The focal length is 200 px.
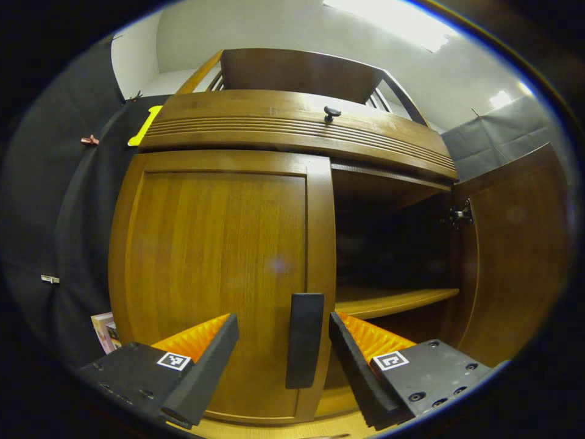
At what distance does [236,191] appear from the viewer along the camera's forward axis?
0.20 m

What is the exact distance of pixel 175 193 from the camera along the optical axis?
0.19m

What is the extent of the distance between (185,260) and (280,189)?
0.13 meters

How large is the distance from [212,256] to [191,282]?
0.130 feet

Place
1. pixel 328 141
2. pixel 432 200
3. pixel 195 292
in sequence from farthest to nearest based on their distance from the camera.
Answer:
pixel 432 200 → pixel 328 141 → pixel 195 292

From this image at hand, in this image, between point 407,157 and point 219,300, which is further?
point 407,157

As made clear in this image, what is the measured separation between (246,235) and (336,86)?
76.2 cm

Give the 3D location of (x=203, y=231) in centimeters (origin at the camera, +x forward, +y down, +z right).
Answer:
(18.5, 1.4, -9.2)

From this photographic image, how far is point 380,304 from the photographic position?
0.27 m

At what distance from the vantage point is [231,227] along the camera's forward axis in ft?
0.63

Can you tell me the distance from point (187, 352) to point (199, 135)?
0.25 metres

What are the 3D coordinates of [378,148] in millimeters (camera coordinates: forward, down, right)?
(242, -115, 124)

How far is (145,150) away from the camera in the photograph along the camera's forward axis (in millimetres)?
197

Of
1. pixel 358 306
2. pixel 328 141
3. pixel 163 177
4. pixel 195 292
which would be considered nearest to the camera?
pixel 195 292

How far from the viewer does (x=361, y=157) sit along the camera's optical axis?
0.774 feet

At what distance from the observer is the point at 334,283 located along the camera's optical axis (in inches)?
7.68

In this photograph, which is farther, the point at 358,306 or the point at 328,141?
the point at 358,306

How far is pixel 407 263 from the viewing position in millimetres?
413

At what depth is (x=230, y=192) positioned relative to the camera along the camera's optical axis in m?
0.20

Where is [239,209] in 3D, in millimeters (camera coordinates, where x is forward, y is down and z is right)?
(196, -12, -54)

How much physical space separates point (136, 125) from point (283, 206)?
99.7cm

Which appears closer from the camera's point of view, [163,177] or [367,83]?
[163,177]

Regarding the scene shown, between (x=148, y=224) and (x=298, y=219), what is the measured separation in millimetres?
169
